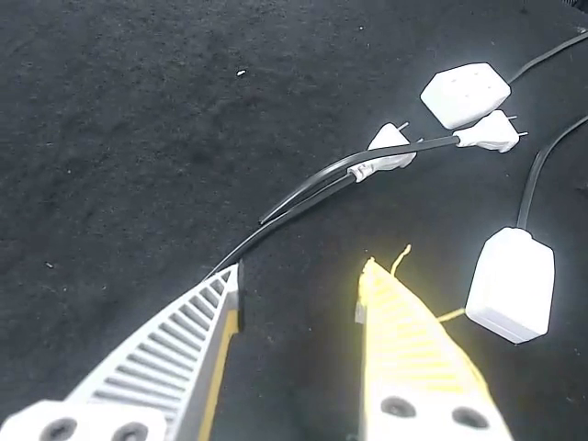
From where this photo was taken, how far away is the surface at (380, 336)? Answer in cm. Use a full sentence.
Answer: The camera sees the surface at (380, 336) at a depth of 10.0 cm.
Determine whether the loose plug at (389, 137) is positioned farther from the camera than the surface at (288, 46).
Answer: no
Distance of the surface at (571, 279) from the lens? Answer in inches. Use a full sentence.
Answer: The depth of the surface at (571, 279) is 8.6 in.
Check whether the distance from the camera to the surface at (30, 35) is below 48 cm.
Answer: yes
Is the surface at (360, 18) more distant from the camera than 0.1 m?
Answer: yes
